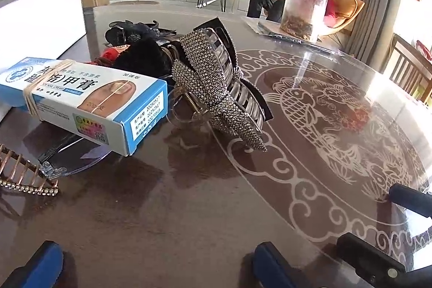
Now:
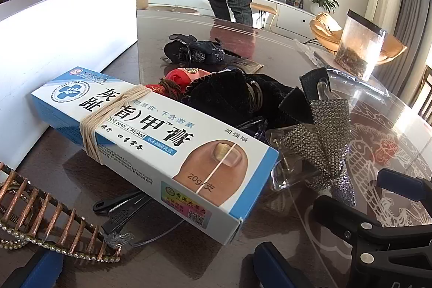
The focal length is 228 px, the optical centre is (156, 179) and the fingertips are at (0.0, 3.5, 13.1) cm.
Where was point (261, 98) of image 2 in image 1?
[177, 56]
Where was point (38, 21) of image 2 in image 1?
out of view
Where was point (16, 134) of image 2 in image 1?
out of view
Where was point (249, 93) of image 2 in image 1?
[163, 53]
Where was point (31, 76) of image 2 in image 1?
out of view
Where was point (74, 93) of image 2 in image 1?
[22, 74]
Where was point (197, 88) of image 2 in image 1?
[119, 57]
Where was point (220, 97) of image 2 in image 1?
[136, 60]
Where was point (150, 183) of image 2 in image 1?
[68, 119]
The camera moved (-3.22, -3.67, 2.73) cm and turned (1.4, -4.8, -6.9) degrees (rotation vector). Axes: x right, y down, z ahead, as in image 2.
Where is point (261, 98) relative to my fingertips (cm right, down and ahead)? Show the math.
In image 1: (177, 56)
Lens distortion: too large to triangulate
Depth by eye ≈ 14.8 cm
Right of the camera ≈ 7.8 cm
Down from the camera ≈ -6.0 cm
Offset = (right, down, depth) - fingertips = (7.8, -6.0, 14.8) - (0.0, 3.5, 13.1) = (7.8, -9.5, 1.7) cm
Between the fingers? no
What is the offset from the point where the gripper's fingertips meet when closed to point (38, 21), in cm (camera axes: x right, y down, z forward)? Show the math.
In image 1: out of view, so can't triangulate
Depth by eye ≈ 11.7 cm
Right of the camera ≈ -8.4 cm
Down from the camera ≈ -11.2 cm
Offset = (right, down, depth) - fingertips = (-8.4, -11.2, 11.7) - (0.0, 3.5, 13.1) = (-8.4, -14.7, -1.4) cm
Between the fingers? no
